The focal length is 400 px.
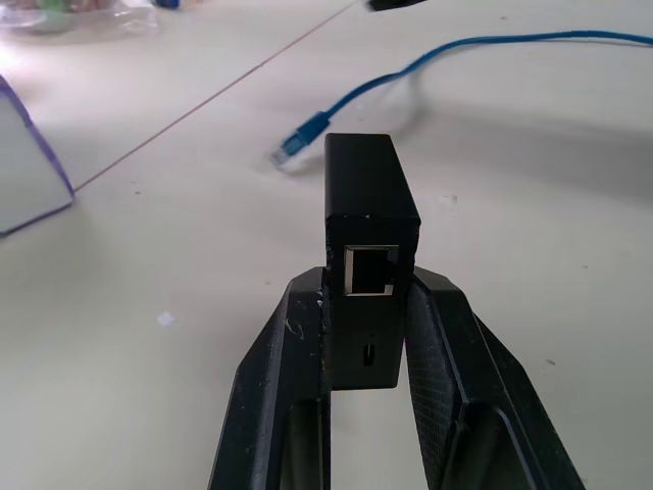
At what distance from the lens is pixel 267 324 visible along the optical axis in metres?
0.075

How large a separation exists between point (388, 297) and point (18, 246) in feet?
0.588

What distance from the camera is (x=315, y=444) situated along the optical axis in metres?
0.061

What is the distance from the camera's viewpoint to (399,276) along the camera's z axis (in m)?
0.087

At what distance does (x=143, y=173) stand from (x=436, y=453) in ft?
0.673

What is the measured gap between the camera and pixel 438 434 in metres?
0.068

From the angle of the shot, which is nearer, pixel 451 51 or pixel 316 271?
pixel 316 271

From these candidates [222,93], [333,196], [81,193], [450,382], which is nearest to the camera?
[450,382]

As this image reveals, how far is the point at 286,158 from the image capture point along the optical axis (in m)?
0.218

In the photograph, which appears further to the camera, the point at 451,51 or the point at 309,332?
the point at 451,51

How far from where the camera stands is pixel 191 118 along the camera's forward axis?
0.257 metres

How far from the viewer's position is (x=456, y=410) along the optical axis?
61mm

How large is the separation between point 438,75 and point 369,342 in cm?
24.8

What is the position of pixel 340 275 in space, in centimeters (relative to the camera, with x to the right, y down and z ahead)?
(0.3, 0.6, 8.7)

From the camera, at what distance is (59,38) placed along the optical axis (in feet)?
1.213

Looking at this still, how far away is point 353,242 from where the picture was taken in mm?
83

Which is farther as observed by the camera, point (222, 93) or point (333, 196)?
point (222, 93)

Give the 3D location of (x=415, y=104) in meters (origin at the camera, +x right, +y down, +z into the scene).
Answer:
(0.057, -0.091, 0.256)

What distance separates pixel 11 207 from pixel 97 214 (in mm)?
35

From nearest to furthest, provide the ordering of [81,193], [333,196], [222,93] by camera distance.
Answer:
[333,196]
[81,193]
[222,93]

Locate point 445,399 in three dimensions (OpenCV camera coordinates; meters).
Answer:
(0.019, 0.025, 0.065)

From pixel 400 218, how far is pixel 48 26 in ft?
1.394

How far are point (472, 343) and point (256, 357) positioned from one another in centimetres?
3.6
